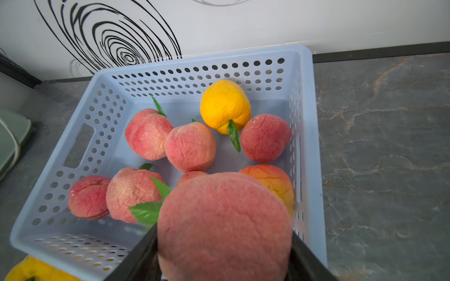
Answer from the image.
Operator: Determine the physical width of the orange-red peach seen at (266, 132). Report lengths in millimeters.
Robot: approximately 51 mm
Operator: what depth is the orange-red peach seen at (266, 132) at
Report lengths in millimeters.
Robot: approximately 175 mm
